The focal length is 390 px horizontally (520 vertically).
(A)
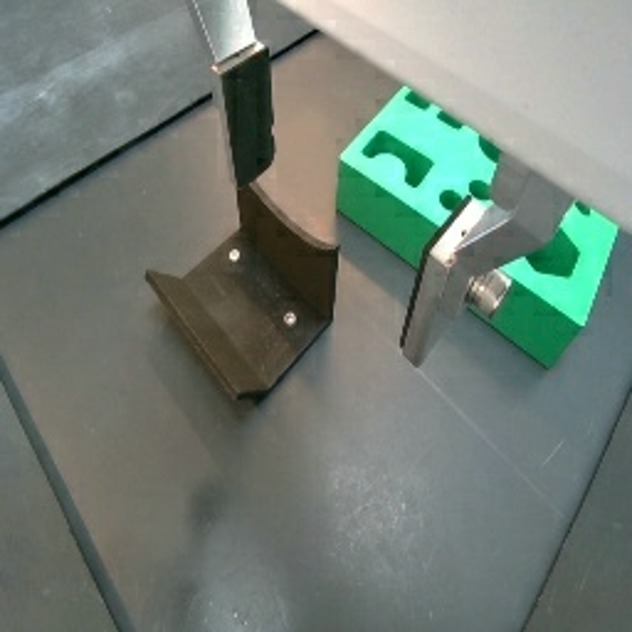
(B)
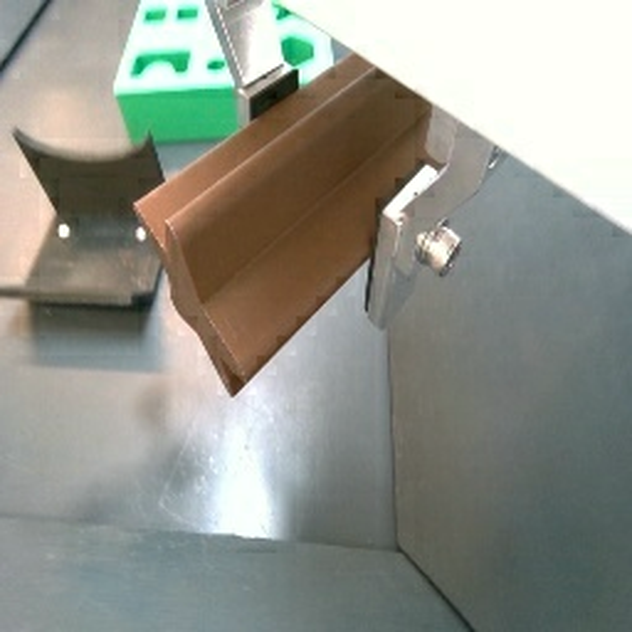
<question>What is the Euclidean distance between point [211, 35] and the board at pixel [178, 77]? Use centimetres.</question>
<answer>6.7 centimeters</answer>
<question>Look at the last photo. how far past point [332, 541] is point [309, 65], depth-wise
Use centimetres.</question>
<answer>15.2 centimeters</answer>
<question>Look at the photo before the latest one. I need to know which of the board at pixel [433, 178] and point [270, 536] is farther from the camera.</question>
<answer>the board at pixel [433, 178]</answer>
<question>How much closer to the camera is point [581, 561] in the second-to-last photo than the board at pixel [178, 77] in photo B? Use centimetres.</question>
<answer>15.7 centimeters</answer>
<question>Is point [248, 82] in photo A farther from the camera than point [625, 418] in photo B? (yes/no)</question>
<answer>no</answer>
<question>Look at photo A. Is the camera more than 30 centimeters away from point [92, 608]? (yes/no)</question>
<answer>no</answer>
